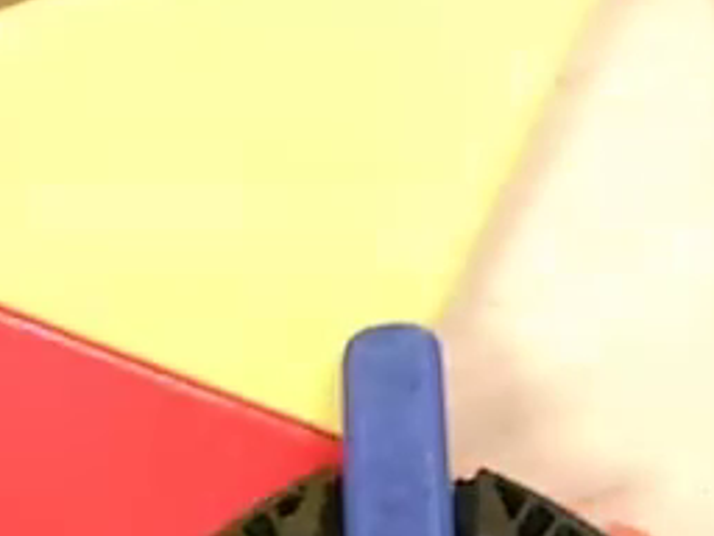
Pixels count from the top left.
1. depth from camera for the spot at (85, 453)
I'd say 0.130 metres.
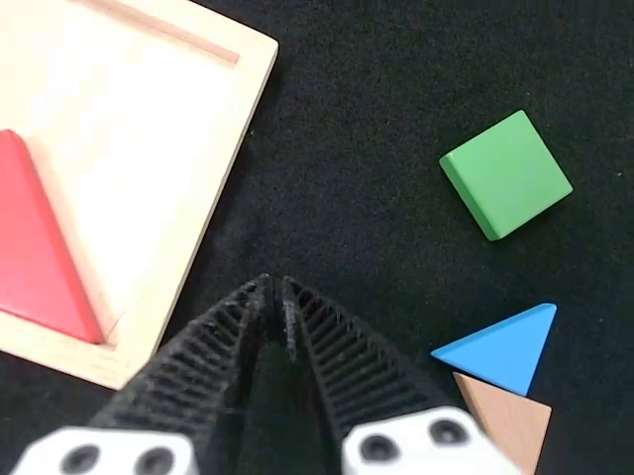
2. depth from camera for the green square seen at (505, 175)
I'd say 0.162 metres.
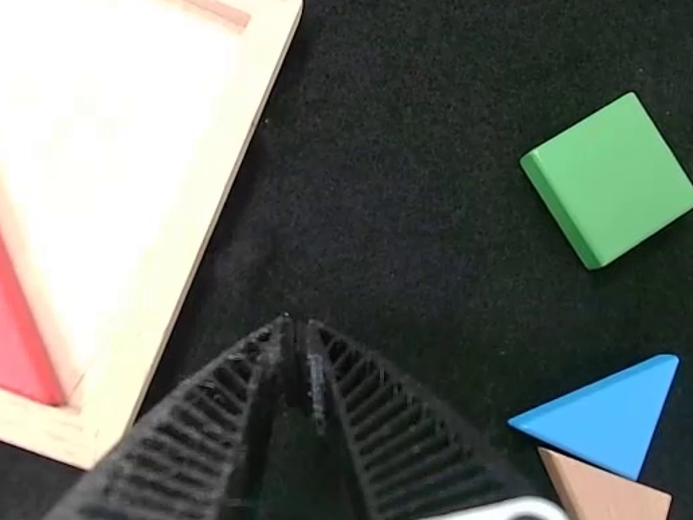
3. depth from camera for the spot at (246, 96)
I'd say 0.151 metres.
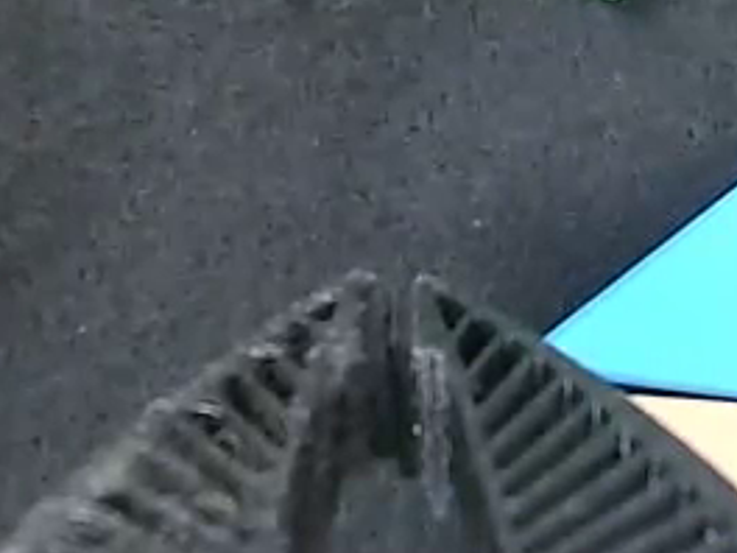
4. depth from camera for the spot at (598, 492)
I'd say 0.099 metres.
